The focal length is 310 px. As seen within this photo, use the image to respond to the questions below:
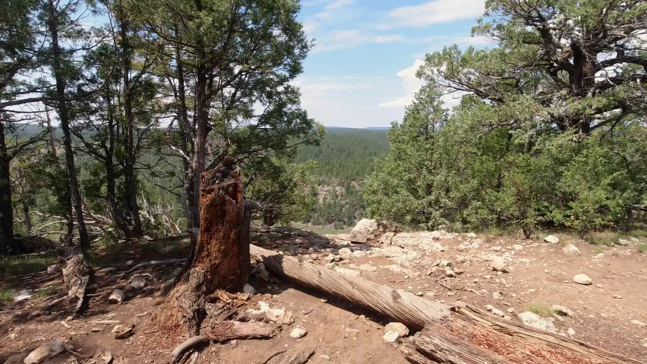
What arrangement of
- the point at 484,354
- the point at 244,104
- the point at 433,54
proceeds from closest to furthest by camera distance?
1. the point at 484,354
2. the point at 244,104
3. the point at 433,54

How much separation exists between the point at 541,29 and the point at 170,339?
1048 cm

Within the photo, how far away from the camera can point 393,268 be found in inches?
212

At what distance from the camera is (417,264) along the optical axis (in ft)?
18.1

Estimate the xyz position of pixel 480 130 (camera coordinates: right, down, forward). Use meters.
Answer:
(4.56, -1.50, 8.97)

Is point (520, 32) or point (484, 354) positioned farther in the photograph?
point (520, 32)

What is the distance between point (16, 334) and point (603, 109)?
474 inches

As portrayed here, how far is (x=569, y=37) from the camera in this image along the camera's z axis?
7.84 meters

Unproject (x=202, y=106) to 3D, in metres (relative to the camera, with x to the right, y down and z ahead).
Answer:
(-2.95, -1.84, 7.58)

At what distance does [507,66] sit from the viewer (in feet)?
29.7

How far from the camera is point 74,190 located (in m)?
6.55

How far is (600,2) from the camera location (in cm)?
677

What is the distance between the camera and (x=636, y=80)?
764cm

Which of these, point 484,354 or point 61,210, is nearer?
point 484,354

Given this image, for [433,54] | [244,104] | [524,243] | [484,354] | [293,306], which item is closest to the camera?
[484,354]

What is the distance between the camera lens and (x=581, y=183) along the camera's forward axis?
6.72 metres

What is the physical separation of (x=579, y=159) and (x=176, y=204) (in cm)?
1624

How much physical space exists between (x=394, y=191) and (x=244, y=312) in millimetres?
7525

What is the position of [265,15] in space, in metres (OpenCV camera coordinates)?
(-1.27, -3.64, 6.79)

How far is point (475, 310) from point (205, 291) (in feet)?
10.7

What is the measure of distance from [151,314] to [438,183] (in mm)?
8060

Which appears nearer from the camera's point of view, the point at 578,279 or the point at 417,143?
the point at 578,279

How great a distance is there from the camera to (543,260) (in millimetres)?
5648
